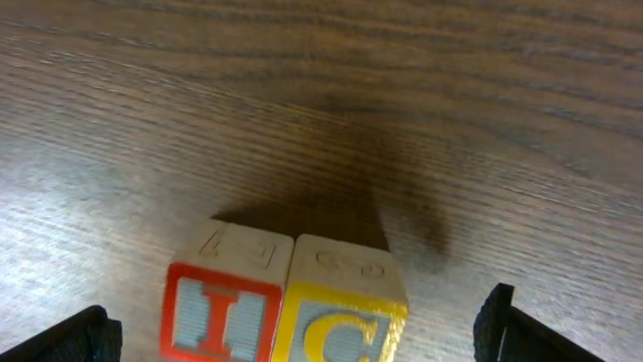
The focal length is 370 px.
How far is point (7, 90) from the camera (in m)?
0.11
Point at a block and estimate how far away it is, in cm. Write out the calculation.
Pixel: (344, 314)
Edge pixels: (283, 305), (402, 330)
Size in pixels = √((402 - 283)² + (330 - 305)²) = 122 px
Actual size ≈ 2.9 cm
Distance = focal length × actual size / size in pixels = 370 × 2.9 / 122 = 8.8 cm
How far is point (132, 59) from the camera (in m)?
0.11
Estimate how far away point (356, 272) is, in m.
0.10
